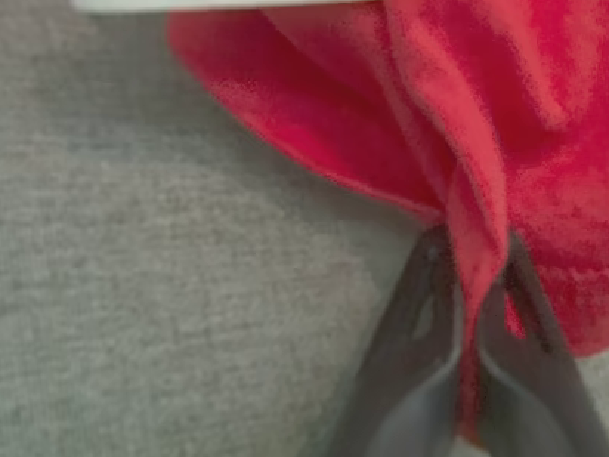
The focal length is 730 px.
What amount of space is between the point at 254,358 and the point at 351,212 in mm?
25

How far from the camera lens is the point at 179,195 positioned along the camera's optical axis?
10.0 centimetres

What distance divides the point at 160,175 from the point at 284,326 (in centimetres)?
2.6

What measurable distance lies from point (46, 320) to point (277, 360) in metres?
0.027

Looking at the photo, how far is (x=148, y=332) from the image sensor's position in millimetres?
93

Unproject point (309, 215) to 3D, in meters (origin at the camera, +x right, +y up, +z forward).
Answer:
(0.001, 0.002, 0.103)

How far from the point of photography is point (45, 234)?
9.4cm

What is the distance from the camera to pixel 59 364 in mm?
90

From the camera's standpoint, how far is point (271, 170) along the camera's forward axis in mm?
104

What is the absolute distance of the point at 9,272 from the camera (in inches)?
3.60

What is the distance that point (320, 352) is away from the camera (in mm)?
98

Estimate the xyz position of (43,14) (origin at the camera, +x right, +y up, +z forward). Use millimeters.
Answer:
(-34, 29, 103)

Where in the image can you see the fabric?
(519,71)

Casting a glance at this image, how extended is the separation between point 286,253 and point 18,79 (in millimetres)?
40

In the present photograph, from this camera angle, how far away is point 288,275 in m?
0.100
